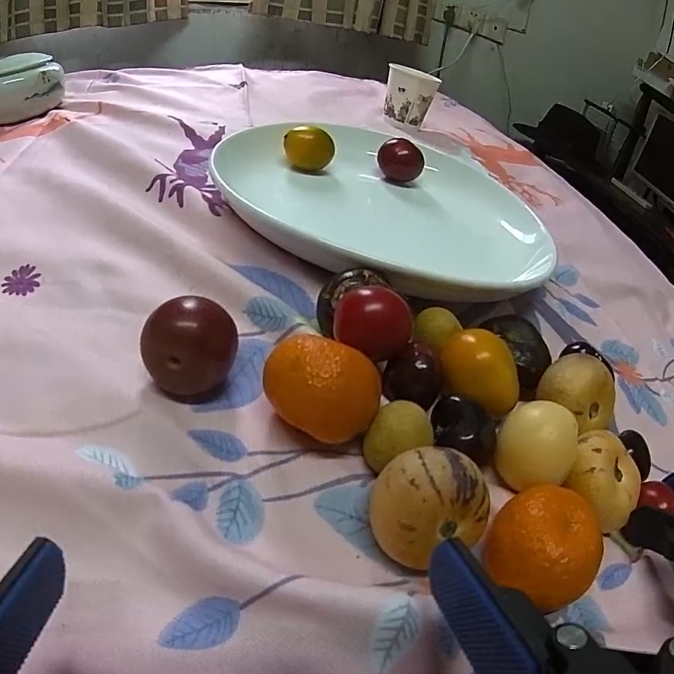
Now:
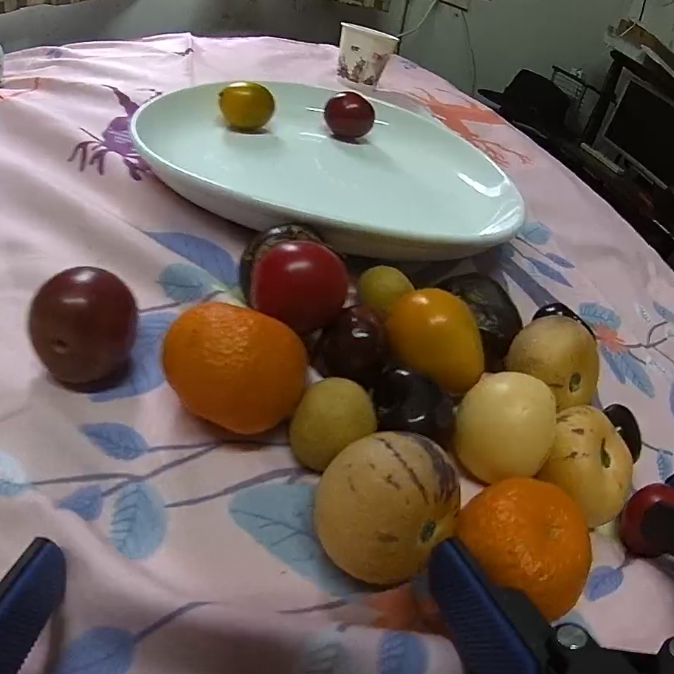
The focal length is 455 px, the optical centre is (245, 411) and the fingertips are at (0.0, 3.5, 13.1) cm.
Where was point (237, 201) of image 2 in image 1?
[313, 244]
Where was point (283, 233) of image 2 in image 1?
[356, 276]
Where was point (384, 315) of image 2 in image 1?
[438, 350]
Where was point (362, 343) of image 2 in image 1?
[423, 373]
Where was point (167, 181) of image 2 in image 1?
[248, 220]
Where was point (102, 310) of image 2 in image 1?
[211, 335]
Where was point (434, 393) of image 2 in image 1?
[481, 416]
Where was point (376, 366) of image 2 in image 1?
[433, 392]
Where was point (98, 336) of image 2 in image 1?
[207, 356]
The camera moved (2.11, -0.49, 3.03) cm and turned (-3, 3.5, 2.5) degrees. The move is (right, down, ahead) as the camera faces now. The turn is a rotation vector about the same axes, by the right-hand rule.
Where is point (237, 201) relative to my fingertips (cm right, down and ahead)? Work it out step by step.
Match in image 1: (313, 244)
Lens distortion: too large to triangulate
Depth ≈ 17.7 cm
Right of the camera ≈ -0.3 cm
Down from the camera ≈ -8.8 cm
Offset = (right, down, depth) - fingertips = (-0.3, -8.8, 17.7) - (0.0, 3.5, 13.1) = (-0.3, -12.3, 4.6) cm
Between the fingers? no
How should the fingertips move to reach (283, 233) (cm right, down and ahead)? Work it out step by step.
Match in image 1: (356, 276)
Lens distortion: too large to triangulate
Depth ≈ 16.9 cm
Right of the camera ≈ 1.5 cm
Down from the camera ≈ -7.0 cm
Offset = (right, down, depth) - fingertips = (1.5, -7.0, 16.9) - (0.0, 3.5, 13.1) = (1.5, -10.5, 3.8) cm
Between the fingers? no
